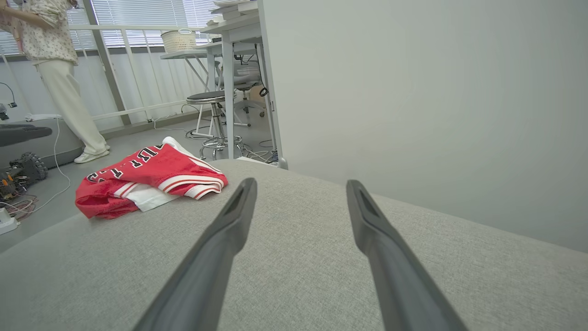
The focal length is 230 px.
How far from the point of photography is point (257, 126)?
8.065 ft

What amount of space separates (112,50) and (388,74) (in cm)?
304.9

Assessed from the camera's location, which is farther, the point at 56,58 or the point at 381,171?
the point at 56,58

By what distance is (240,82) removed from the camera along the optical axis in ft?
8.500

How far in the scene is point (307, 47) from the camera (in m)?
0.613

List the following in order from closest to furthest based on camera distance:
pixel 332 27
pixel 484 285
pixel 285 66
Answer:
pixel 484 285 → pixel 332 27 → pixel 285 66

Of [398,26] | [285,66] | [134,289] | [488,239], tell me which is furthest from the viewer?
[285,66]

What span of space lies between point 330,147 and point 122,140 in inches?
105.76

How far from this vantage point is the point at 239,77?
2.601 metres

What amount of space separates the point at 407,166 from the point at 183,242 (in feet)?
1.629

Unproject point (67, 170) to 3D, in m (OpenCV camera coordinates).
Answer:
(-1.817, 0.053, 1.745)

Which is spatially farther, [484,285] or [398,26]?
[398,26]

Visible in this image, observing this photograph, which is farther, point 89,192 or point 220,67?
point 220,67

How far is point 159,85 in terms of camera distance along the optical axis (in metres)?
2.801

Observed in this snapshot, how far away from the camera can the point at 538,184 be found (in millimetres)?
380

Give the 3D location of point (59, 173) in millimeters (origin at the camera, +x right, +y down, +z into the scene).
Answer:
(-1854, 74, 1707)

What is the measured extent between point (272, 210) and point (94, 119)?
116.38 inches

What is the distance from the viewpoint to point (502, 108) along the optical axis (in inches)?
14.97

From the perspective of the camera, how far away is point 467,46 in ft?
1.256

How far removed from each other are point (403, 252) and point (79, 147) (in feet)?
8.471

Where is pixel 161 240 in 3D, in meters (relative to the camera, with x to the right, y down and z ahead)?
(-0.181, 0.104, 0.305)

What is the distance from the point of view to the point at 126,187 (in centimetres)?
37.8

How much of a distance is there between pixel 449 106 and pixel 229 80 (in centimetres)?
101.7
